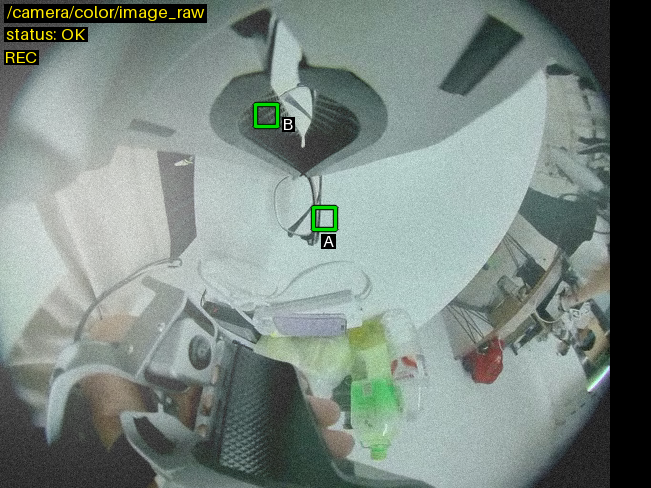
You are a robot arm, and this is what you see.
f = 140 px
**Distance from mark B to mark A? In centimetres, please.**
15.8 cm

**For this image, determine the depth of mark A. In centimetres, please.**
20.1 cm

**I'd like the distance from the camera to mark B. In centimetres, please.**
5.2 cm

